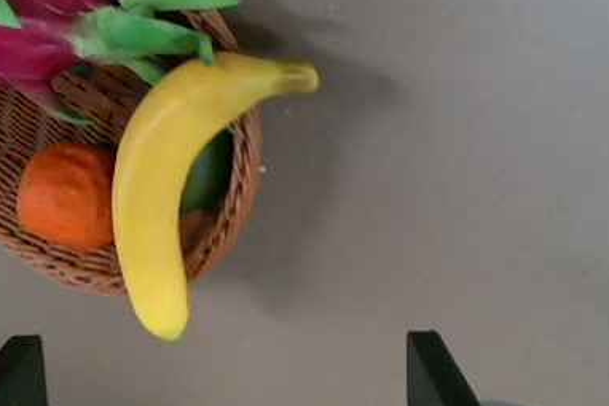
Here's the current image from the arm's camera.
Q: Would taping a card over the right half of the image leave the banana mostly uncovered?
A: yes
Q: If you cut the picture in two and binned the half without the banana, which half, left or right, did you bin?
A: right
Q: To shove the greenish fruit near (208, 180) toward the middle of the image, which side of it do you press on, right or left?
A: left
